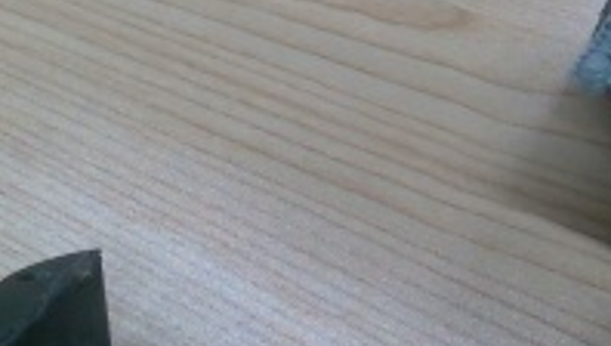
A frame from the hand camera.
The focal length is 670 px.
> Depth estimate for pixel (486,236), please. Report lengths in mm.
It's 110 mm away.
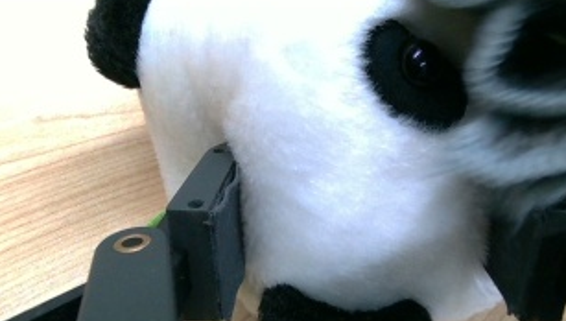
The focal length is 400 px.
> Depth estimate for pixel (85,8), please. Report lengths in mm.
It's 204 mm away.
